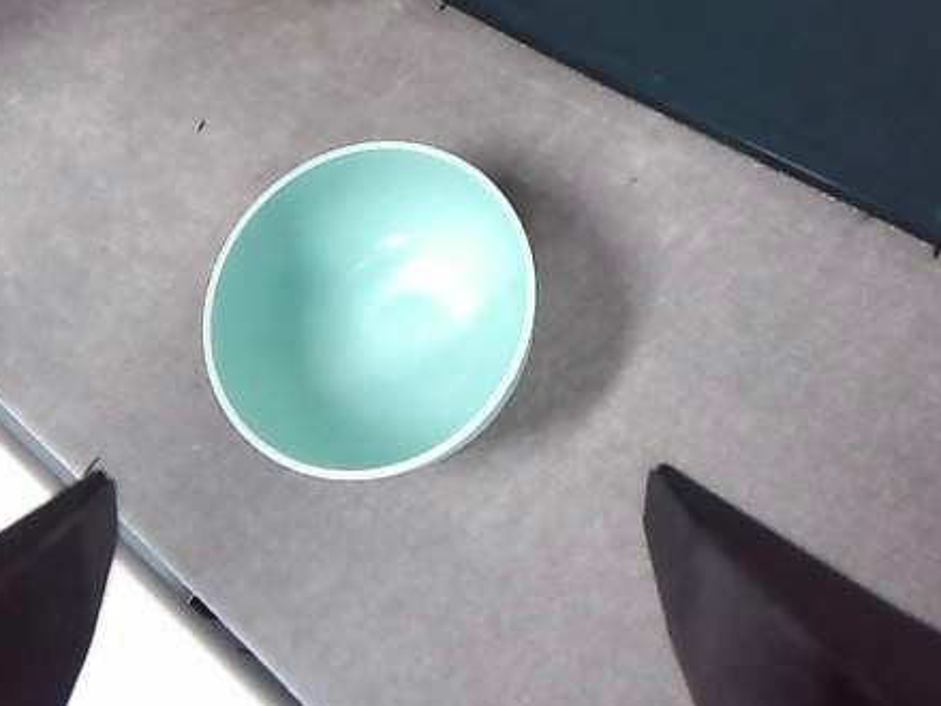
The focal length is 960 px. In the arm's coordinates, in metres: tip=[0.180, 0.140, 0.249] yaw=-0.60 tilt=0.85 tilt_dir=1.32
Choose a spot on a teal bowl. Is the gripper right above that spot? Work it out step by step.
Teal bowl: at (368, 304)
Spot straight below the gripper: (630, 621)
Offset right in the picture ≈ -0.087 m
Offset up in the picture ≈ 0.117 m
Picture right, in the arm's axes = (cos(yaw), sin(yaw)) = (cos(-0.60), sin(-0.60)) = (0.825, -0.565)
Picture up, in the arm's axes = (-sin(yaw), cos(yaw)) = (0.565, 0.825)
Move = offset right · picture right + offset up · picture up = -0.087 · (0.825, -0.565) + 0.117 · (0.565, 0.825) = (-0.006, 0.146) m
New position = tip + move = (0.180, 0.140) + (-0.006, 0.146) = (0.174, 0.286) m
Distance to move = √((-0.006)² + 0.146²) = 0.146 m
Lined up (within 0.02 m)? 0.146 ≥ 0.02, so no
